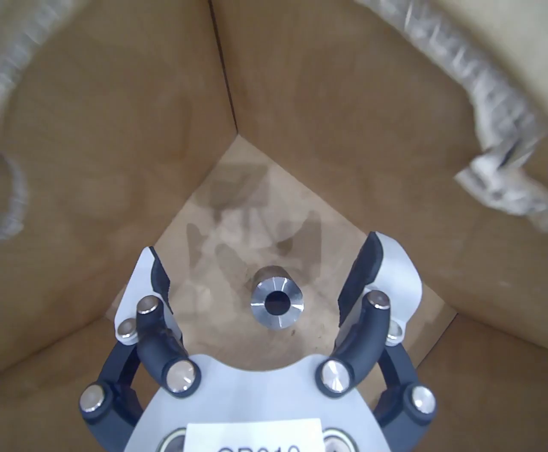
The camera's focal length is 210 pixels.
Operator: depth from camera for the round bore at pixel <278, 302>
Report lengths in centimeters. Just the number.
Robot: 15.0
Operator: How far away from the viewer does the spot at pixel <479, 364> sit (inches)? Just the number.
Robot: 6.3
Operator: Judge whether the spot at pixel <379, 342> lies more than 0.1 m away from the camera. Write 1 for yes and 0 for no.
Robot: 0
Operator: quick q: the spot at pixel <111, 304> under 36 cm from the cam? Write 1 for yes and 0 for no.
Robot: 1
